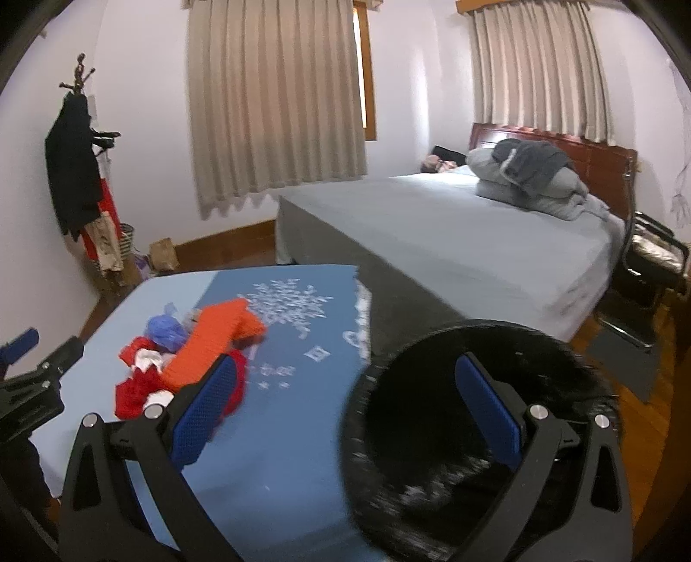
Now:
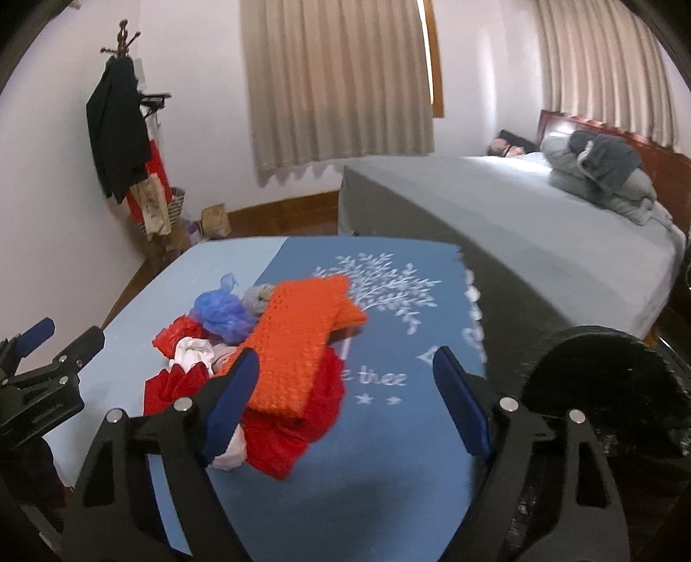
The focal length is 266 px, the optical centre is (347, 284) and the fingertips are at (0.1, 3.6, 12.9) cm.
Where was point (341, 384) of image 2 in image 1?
[247, 376]
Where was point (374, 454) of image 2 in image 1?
[267, 422]
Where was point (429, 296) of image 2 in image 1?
[320, 310]
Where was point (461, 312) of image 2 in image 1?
[348, 320]
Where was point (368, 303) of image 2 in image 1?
[272, 318]
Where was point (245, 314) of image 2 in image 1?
[182, 331]
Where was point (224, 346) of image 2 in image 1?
[168, 354]
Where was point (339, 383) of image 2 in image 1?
[245, 375]
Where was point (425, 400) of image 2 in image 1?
[305, 383]
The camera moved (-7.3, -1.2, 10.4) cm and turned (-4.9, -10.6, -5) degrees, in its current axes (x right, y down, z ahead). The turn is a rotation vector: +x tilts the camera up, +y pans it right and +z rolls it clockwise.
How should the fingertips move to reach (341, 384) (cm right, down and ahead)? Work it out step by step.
Same point in image 1: (247, 376)
Lens distortion: too large to triangulate
Depth by eye ≈ 20.3 cm
Right of the camera ≈ -0.4 cm
Down from the camera ≈ 8.0 cm
From the fingertips = (right, down, depth) − fingertips = (-0.4, 8.0, 20.3) − (0.1, 3.6, 12.9) = (-0.5, 4.4, 7.4) cm
Would closing now pinch that exact spot? no
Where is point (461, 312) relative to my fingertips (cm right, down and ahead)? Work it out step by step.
Same point in image 1: (348, 320)
Lens distortion: too large to triangulate
Depth by eye ≈ 31.4 cm
Right of the camera ≈ 14.6 cm
Down from the camera ≈ 3.6 cm
From the fingertips = (right, down, depth) − fingertips = (14.6, 3.6, 31.4) − (0.1, 3.6, 12.9) = (14.5, 0.0, 18.5) cm
Would closing now pinch that exact spot? no
